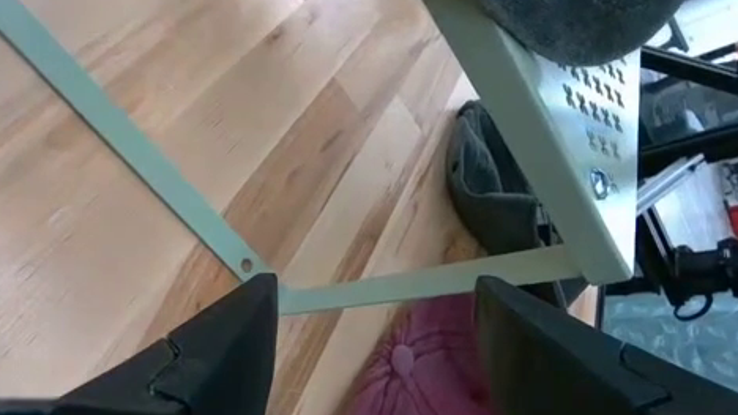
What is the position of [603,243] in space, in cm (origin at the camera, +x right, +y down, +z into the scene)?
(6.4, 1.0, 14.6)

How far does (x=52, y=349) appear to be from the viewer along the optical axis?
162mm

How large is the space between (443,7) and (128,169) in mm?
142

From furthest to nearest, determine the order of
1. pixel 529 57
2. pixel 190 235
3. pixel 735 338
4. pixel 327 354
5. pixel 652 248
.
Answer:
pixel 735 338
pixel 652 248
pixel 327 354
pixel 190 235
pixel 529 57

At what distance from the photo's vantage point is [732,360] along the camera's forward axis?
2.174m

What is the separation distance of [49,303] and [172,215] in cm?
5.9

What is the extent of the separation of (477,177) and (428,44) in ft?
0.383

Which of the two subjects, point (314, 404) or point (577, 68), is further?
point (314, 404)

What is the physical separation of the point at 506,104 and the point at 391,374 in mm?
194

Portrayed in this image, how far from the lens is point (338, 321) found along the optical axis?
267mm

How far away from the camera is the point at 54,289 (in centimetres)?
16.7

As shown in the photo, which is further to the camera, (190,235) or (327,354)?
(327,354)

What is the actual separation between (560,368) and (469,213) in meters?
0.313

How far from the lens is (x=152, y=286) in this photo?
195mm

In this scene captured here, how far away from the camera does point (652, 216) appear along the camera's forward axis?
80.0 cm

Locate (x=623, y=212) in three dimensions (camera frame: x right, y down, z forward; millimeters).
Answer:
(74, 1, 155)

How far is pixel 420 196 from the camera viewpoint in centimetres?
35.7

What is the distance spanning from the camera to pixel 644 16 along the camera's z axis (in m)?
0.129

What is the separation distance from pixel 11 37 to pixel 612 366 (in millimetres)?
210

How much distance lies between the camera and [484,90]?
0.128 metres

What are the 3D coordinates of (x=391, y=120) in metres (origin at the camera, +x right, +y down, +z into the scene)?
(0.015, -0.059, 0.352)

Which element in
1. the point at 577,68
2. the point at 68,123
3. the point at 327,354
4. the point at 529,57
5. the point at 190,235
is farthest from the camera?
the point at 327,354
